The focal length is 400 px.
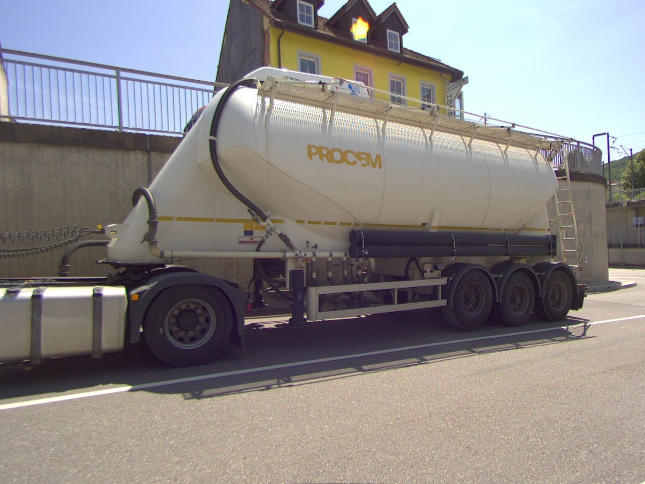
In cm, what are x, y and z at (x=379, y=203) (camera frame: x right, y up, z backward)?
(89, 58, -621)

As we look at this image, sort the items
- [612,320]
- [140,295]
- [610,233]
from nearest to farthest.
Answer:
[140,295], [612,320], [610,233]

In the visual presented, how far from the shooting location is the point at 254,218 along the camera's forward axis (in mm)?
6015

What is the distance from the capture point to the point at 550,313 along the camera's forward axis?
865cm

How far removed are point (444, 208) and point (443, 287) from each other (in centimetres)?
152

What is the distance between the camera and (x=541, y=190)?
7.96 m

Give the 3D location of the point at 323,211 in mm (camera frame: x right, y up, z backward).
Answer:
(25, 442, -5977)

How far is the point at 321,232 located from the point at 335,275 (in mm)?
965

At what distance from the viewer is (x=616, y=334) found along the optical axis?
22.2 feet

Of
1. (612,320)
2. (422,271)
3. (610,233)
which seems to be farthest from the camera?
(610,233)

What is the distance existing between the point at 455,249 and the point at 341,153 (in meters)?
2.80

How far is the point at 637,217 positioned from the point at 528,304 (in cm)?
3954

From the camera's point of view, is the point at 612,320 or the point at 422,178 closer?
the point at 422,178

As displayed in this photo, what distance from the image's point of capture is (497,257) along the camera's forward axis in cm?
811

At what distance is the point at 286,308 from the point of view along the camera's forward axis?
5447mm

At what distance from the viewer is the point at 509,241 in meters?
7.64

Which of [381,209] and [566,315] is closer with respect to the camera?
[381,209]

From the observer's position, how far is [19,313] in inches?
161

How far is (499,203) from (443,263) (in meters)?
1.60

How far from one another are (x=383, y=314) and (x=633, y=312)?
6.05 metres

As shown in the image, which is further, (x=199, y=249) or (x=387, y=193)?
(x=387, y=193)

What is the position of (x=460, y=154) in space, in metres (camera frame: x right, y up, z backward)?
(2.47, 1.50, -7.01)

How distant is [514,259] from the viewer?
804 centimetres
